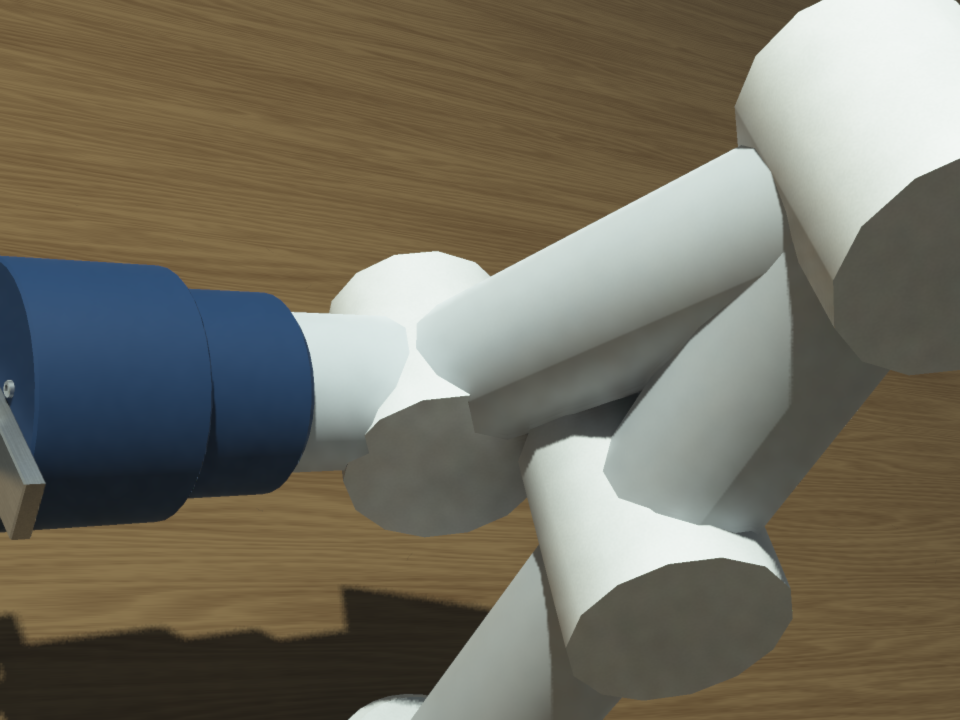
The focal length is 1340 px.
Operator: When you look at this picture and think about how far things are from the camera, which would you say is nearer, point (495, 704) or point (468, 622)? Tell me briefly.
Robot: Point (495, 704) is nearer the lens.
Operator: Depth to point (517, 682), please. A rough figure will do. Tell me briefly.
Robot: It's about 0.46 m away.
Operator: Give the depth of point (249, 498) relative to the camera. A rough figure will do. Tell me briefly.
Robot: It's 0.65 m away.
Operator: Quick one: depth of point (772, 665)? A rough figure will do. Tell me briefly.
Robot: It's roughly 0.74 m from the lens.
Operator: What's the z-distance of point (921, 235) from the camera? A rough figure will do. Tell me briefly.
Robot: Roughly 0.32 m.
